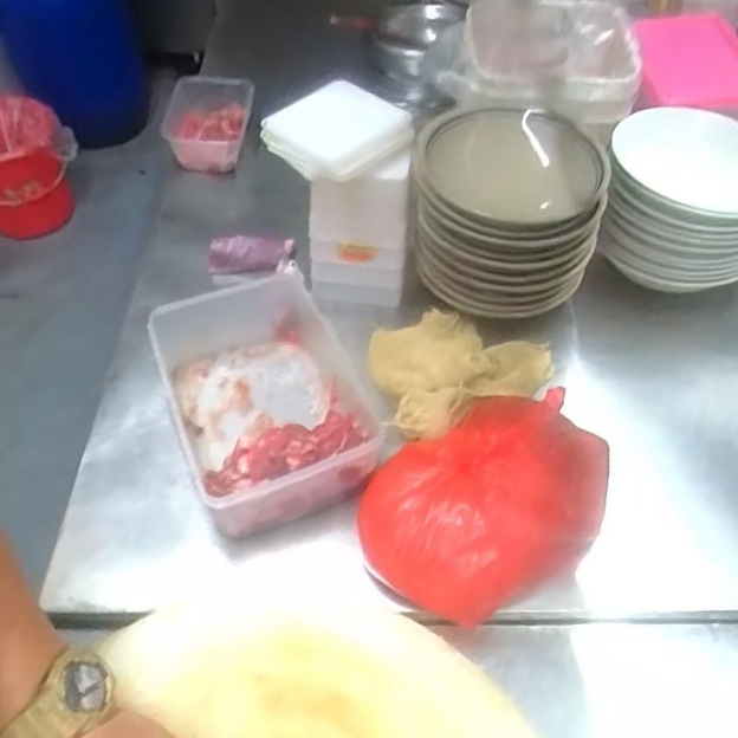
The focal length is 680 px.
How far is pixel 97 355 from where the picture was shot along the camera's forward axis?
6.595 feet

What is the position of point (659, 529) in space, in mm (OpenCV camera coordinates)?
(277, 153, 648)

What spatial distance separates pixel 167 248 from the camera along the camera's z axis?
34.08 inches

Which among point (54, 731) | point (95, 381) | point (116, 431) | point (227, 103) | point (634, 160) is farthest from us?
point (95, 381)

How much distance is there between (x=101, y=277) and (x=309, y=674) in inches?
69.17

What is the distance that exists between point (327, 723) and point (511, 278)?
1.478 feet

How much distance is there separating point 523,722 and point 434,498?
17.5cm

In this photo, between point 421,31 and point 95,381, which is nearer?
point 421,31

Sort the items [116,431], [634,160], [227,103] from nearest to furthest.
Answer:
[116,431] → [634,160] → [227,103]

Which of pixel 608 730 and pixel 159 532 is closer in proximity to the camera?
pixel 608 730

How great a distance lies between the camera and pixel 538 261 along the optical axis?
2.250 ft

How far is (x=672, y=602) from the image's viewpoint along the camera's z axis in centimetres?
60.0

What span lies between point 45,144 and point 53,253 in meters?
0.317

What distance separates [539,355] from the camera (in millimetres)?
754

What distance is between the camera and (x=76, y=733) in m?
0.421

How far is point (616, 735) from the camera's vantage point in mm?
557

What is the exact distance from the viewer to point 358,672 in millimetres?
503

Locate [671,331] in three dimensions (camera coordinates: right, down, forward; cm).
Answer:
(35.4, -4.4, 79.6)

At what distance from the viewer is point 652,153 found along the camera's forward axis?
79.7 cm

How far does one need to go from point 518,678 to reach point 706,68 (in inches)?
34.82

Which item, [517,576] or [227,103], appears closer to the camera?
[517,576]

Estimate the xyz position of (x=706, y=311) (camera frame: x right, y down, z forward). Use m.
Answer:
(0.396, -0.067, 0.799)

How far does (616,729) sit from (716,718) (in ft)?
0.264
